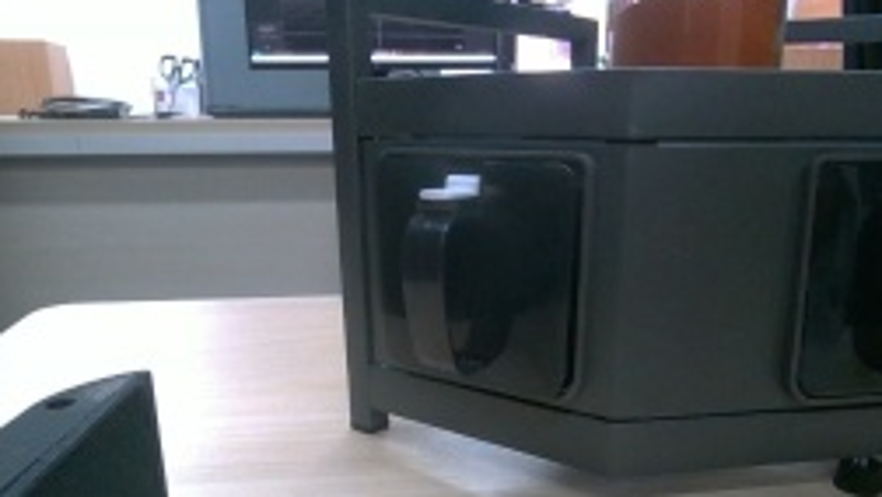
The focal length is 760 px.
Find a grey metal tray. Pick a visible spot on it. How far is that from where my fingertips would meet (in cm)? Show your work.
Where the fingertips would meet: pixel (521, 391), depth ≈ 11.2 cm
Grey metal tray: pixel (691, 243), depth ≈ 20.5 cm
Forward = object depth − fingertip depth = 20.5 − 11.2 = 9.3 cm
Right of the fingertips ≈ 5.5 cm
Down from the fingertips ≈ -3.4 cm
Total distance = √(forward² + right² + down²) = √(9.3² + 5.5² + (-3.4)²) = 11.3 cm
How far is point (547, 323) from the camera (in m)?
0.214
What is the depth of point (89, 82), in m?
3.616
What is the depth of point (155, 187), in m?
1.526
